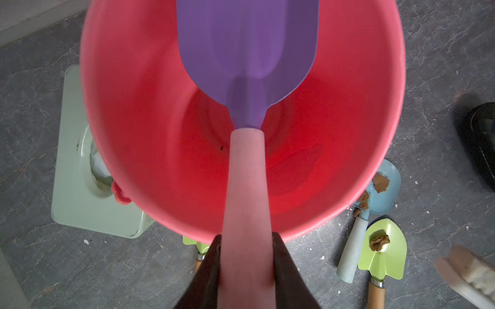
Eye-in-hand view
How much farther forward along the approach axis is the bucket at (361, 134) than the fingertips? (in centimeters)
5.7
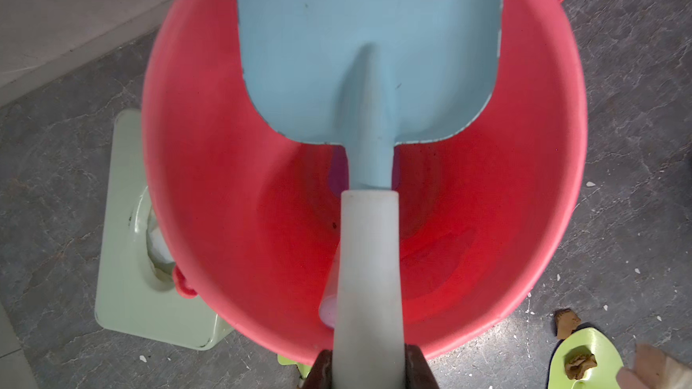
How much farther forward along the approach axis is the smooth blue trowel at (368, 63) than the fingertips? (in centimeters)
3.7
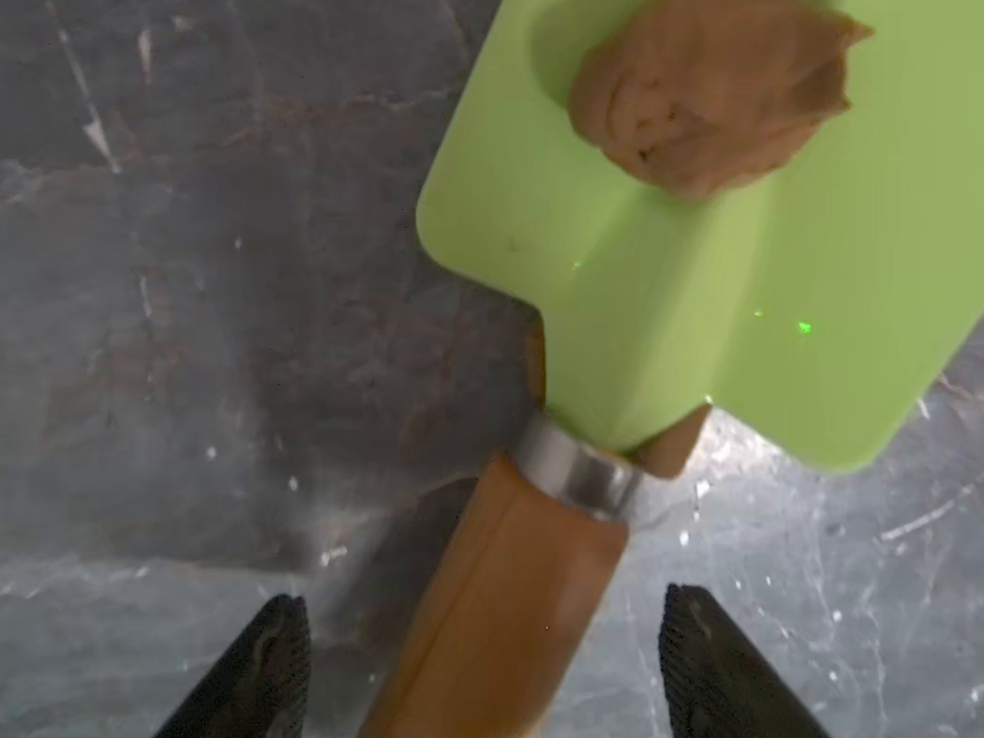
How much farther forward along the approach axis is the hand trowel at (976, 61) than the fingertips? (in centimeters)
2.3
